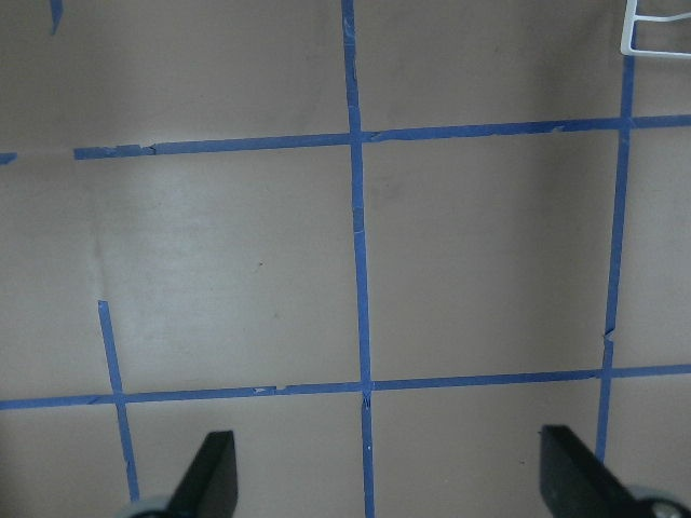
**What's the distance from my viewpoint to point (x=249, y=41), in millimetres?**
Roughly 426 mm.

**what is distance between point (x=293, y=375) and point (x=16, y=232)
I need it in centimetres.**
Roughly 29.0 cm.

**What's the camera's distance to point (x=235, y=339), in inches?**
Roughly 19.2 in.

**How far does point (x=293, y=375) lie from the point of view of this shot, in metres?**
Roughly 0.497 m.

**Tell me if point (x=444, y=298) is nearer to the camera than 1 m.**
Yes.

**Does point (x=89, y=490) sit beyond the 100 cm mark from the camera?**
No.

